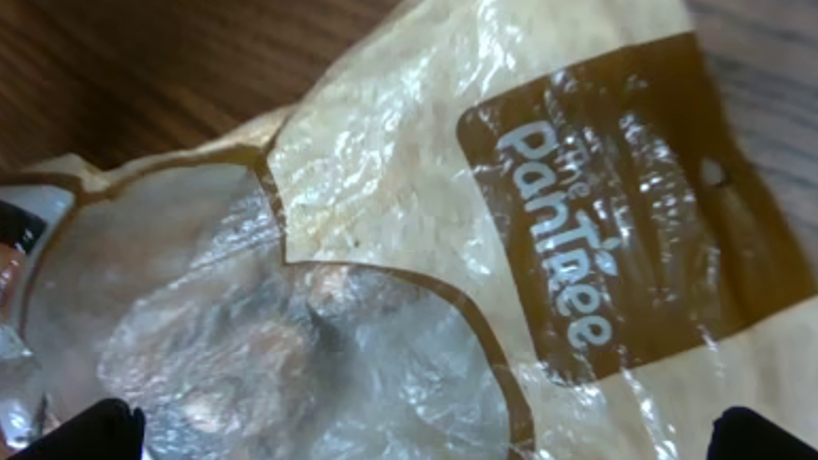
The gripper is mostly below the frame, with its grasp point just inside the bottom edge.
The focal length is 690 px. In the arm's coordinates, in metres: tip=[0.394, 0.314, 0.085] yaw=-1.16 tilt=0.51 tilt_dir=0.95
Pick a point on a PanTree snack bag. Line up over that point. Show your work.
PanTree snack bag: at (433, 299)
Spot straight below the gripper: (524, 338)
Error right in the picture ≈ -0.023 m
Error up in the picture ≈ 0.008 m
Picture right, in the arm's axes = (cos(yaw), sin(yaw)) = (cos(-1.16), sin(-1.16)) = (0.399, -0.917)
Picture up, in the arm's axes = (-sin(yaw), cos(yaw)) = (0.917, 0.399)
Move = error right × picture right + error up × picture up = -0.023 × (0.399, -0.917) + 0.008 × (0.917, 0.399) = (-0.002, 0.024) m
New position = tip + move = (0.394, 0.314) + (-0.002, 0.024) = (0.392, 0.338) m
Length of the move = √((-0.002)² + 0.024²) = 0.024 m
Lined up before the move (within 0.02 m)? 0.024 ≥ 0.02, so no
